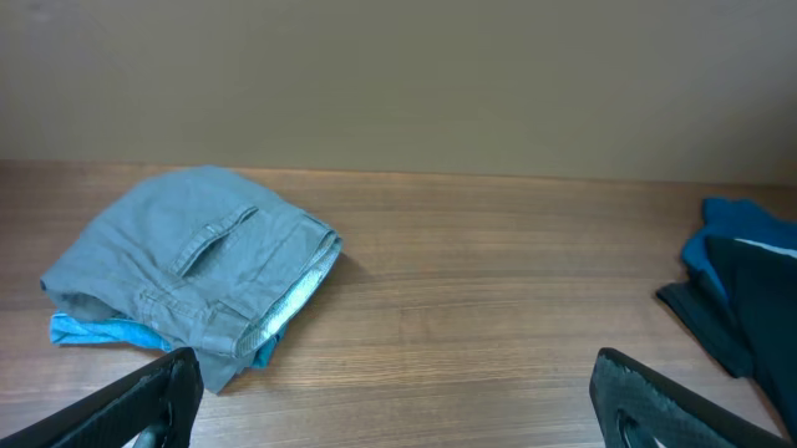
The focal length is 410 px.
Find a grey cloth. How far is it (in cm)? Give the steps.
Location: (203, 259)
Edges: (103, 212), (285, 322)
Span in pixels = √((285 - 103)² + (322 - 212)²) = 213 px
Real span ≈ 24.8 cm
Depth = focal length × real span / span in pixels = 410 × 24.8 / 213 = 47.7 cm
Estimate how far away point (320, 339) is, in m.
0.51
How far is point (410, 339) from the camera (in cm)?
52.4
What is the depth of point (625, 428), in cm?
8.3
